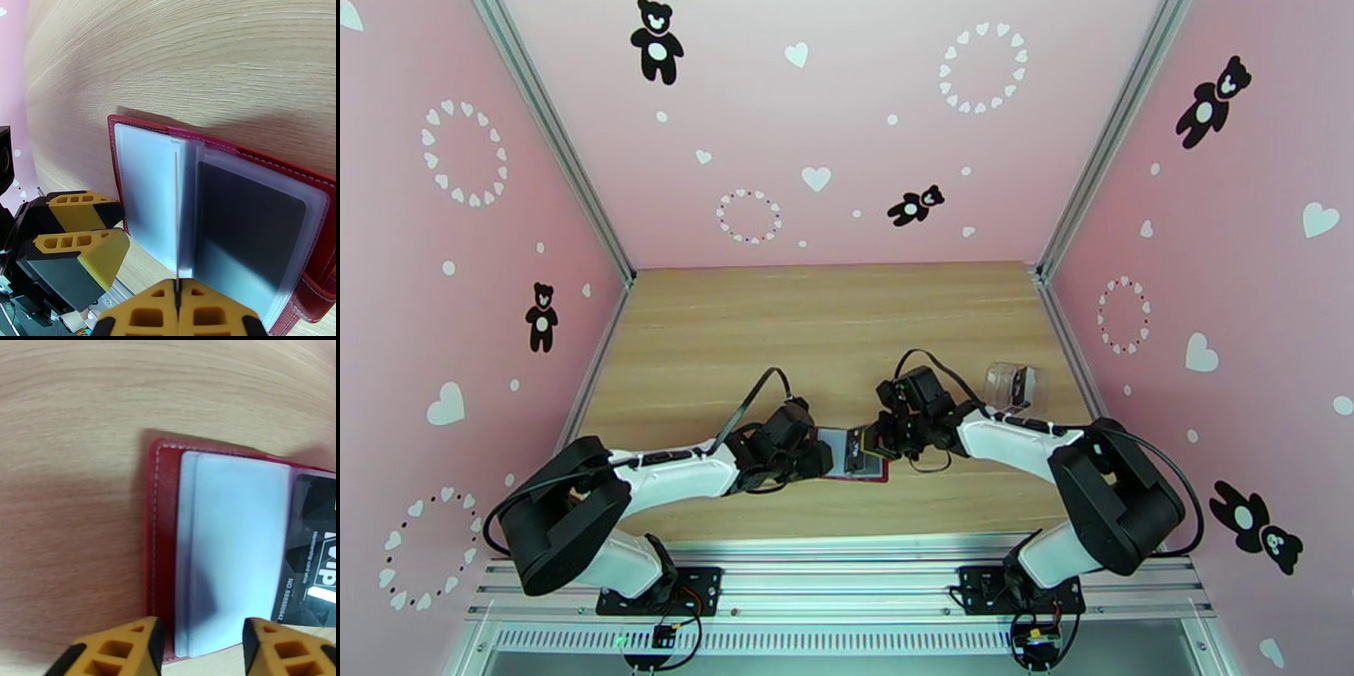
The dark credit card @ 330,555: how far in front of the fingers, along the direction the hand points? Roughly is fine.

28 millimetres

State the gripper-frame displacement from the fingertips to the dark-red wallet @ 156,522. Roughly is fine.

left: 18 millimetres, up: 42 millimetres, forward: 17 millimetres

Lining up with the dark credit card @ 330,555 — what's the left/right and up/down move for the gripper? Roughly is fine.

right: 68 millimetres, up: 14 millimetres

